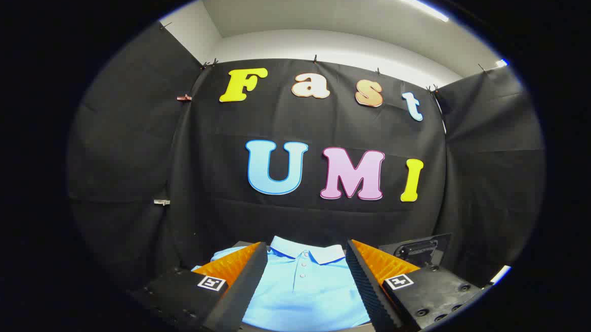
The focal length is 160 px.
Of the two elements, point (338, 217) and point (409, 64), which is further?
point (409, 64)

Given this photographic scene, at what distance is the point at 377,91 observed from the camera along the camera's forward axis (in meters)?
0.931

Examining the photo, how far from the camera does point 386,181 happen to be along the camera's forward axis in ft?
2.818

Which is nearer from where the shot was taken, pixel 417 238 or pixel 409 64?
pixel 417 238

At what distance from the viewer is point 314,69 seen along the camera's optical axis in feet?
3.062

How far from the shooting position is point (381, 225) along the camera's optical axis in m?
0.828

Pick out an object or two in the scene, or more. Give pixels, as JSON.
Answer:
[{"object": "light blue polo shirt", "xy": [304, 289]}, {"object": "dark raised panel", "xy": [418, 249]}]

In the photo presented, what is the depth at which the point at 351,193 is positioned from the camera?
0.849 meters

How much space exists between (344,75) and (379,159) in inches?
27.94

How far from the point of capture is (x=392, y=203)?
2.770 ft

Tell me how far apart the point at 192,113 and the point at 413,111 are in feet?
5.180

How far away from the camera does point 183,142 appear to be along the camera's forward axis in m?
0.837

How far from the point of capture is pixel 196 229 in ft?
2.614

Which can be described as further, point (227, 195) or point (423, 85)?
point (423, 85)

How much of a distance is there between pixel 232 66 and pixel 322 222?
1353 mm

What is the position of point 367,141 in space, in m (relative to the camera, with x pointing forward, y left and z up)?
(0.885, -0.421, 0.171)

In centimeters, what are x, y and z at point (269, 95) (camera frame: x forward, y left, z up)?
(89.5, 16.6, 49.3)

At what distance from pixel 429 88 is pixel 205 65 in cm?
198.0
